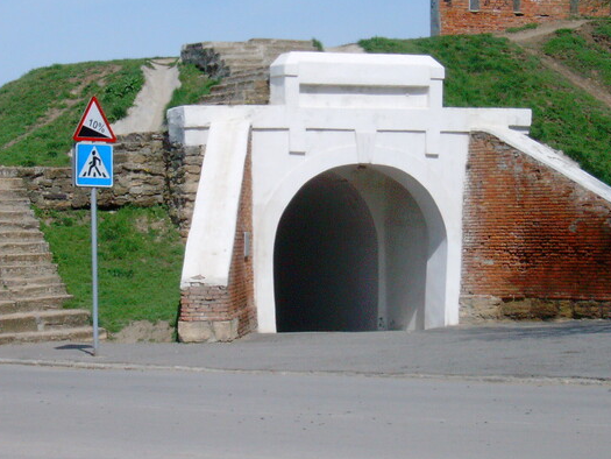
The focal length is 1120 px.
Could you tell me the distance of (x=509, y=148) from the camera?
64.7 ft

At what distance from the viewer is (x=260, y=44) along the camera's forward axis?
85.8 ft

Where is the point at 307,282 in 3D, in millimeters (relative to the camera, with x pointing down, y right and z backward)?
(1236, 52, -26378)

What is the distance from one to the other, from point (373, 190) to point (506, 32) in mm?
12020

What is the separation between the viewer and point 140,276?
18.6m

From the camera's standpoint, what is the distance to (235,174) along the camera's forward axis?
17.8 meters

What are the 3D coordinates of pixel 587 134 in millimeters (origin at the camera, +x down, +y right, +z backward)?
(-2048, 6067, -24416)

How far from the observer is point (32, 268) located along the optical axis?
18.1 metres

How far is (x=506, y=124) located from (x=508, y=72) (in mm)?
7032

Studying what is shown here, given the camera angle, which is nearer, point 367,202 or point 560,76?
point 367,202

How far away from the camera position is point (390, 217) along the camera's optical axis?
883 inches

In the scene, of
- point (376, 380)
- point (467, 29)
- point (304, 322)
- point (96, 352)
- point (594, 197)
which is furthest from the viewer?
point (467, 29)

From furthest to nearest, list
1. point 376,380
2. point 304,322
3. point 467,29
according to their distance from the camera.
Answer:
point 467,29 > point 304,322 > point 376,380

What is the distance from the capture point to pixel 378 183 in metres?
22.3

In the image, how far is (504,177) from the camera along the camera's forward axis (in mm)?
19847

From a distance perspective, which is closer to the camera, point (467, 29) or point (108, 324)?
point (108, 324)

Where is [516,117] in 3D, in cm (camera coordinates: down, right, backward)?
(-206, 385, -2066)

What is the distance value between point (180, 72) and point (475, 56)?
737cm

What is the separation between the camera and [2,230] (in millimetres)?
18971

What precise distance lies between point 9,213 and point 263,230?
4.47m

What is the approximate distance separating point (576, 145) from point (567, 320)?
614cm

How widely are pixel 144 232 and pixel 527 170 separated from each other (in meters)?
6.78
